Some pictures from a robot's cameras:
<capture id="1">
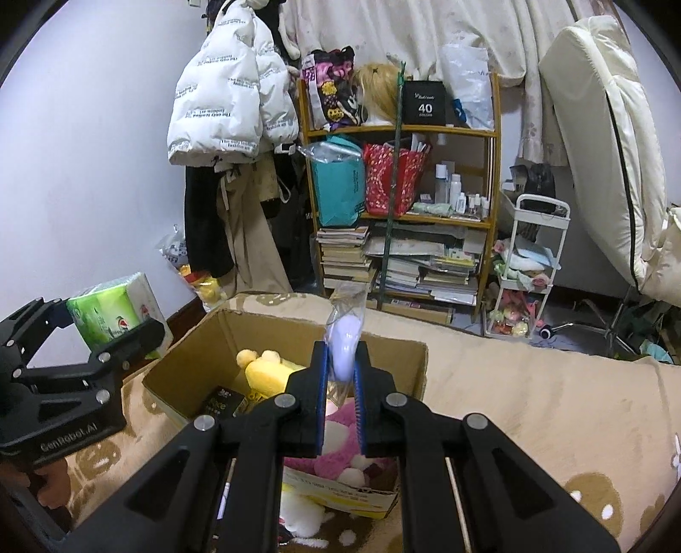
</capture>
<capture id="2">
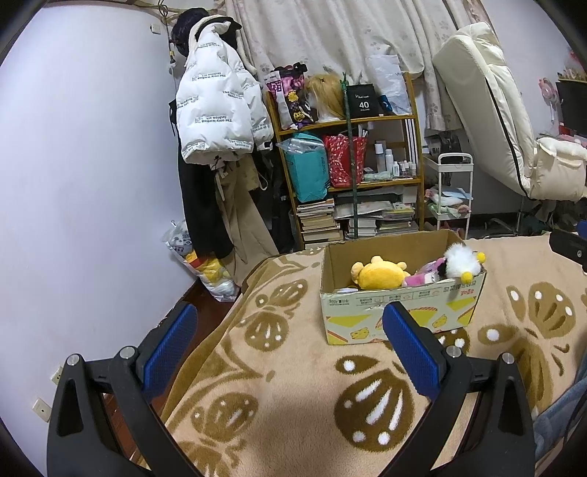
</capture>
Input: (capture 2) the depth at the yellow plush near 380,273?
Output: 0.35 m.
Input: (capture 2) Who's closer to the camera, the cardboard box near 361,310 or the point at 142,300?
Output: The cardboard box near 361,310.
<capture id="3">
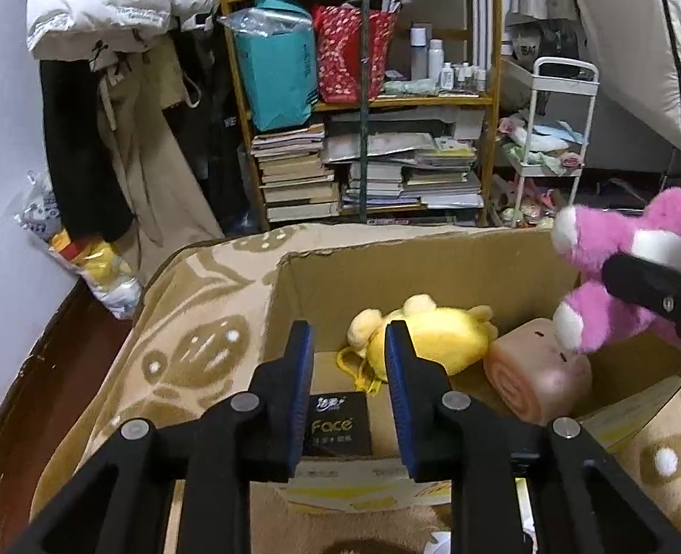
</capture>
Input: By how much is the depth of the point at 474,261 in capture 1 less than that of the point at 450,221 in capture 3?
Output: 0.17 m.
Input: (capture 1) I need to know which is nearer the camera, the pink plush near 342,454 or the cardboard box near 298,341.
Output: The pink plush.
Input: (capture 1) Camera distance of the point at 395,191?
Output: 0.83 m.
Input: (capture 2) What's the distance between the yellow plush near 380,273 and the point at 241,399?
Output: 0.30 m.
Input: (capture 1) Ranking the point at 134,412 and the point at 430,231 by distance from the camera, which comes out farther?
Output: The point at 430,231.
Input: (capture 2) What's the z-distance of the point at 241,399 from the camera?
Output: 0.28 m.
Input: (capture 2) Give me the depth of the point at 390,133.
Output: 1.12 m.
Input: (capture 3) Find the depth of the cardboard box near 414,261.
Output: 0.25 m.
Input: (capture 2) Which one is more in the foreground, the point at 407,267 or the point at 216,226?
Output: The point at 407,267.
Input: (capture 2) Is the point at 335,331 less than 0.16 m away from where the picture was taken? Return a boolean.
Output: False
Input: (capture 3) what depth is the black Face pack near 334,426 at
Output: 0.23 m.
